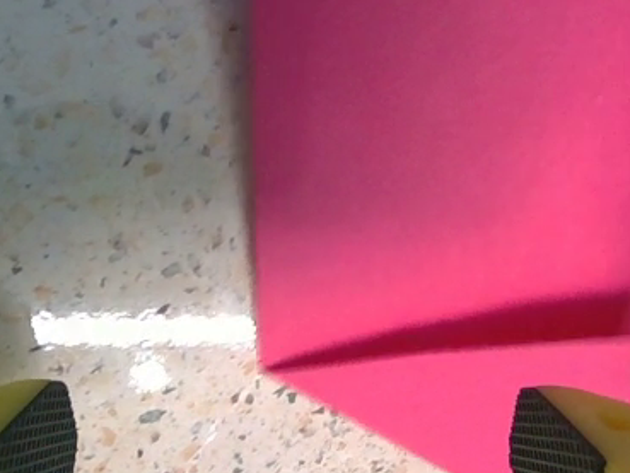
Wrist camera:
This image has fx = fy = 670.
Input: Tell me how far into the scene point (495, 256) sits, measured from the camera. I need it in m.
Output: about 0.134 m
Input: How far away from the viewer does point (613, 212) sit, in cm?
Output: about 13.7 cm
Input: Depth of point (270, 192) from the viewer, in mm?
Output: about 112 mm
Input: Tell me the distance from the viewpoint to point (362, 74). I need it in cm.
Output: about 10.6 cm
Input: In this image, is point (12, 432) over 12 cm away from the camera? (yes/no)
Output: no
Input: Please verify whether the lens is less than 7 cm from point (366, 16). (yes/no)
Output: no
